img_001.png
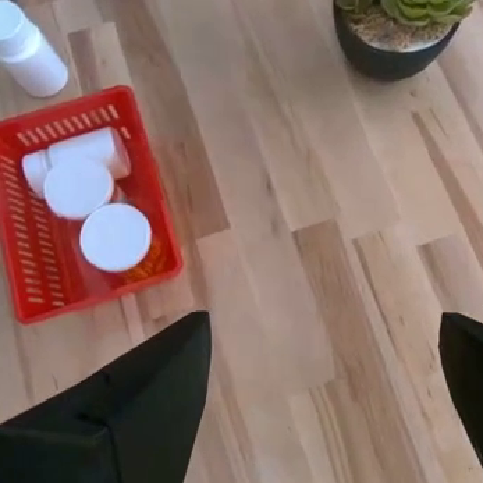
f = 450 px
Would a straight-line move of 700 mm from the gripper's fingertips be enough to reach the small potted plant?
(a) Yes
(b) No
(a)

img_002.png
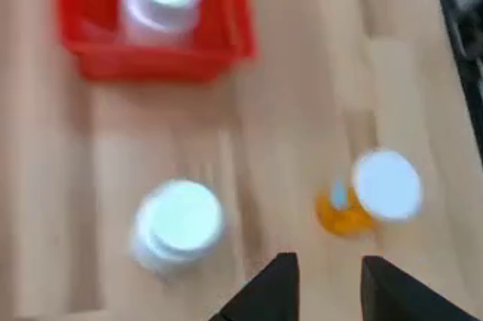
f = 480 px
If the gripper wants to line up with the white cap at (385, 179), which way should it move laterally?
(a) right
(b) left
(a)

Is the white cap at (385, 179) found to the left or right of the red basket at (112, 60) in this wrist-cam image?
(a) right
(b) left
(a)

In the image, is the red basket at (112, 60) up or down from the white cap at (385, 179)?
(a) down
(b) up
(b)

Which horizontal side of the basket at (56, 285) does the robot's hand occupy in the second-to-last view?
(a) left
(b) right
(b)

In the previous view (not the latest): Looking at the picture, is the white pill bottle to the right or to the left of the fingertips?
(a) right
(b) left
(b)

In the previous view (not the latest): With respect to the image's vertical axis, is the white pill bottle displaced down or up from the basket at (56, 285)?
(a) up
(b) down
(a)

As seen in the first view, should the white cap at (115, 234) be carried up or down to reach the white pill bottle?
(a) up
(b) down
(a)

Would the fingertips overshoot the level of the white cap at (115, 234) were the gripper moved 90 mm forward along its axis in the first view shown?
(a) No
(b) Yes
(a)

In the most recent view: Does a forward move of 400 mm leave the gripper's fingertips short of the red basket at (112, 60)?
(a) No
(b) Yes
(a)

